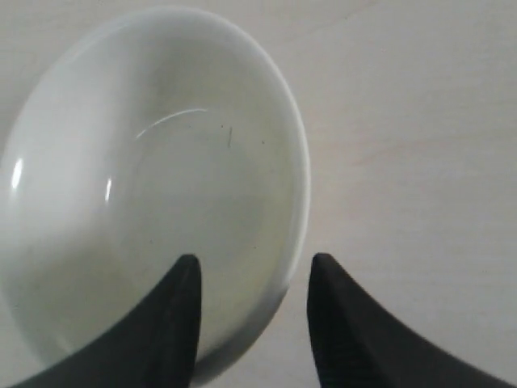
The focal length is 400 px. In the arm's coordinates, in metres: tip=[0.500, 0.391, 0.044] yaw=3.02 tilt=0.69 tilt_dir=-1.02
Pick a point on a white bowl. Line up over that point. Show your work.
White bowl: at (157, 147)
Spot straight below the gripper: (298, 275)
Offset right in the picture ≈ -0.064 m
Offset up in the picture ≈ 0.054 m
Picture right, in the arm's axes = (cos(yaw), sin(yaw)) = (cos(3.02), sin(3.02)) = (-0.993, 0.121)
Picture up, in the arm's axes = (-sin(yaw), cos(yaw)) = (-0.121, -0.993)
Move = offset right * picture right + offset up * picture up = -0.064 * (-0.993, 0.121) + 0.054 * (-0.121, -0.993) = (0.057, -0.061) m
New position = tip + move = (0.500, 0.391) + (0.057, -0.061) = (0.557, 0.330) m
Length of the move = sqrt(0.057^2 + (-0.061)^2) = 0.083 m
Already lined up (within 0.02 m)? 0.083 >= 0.02, so no
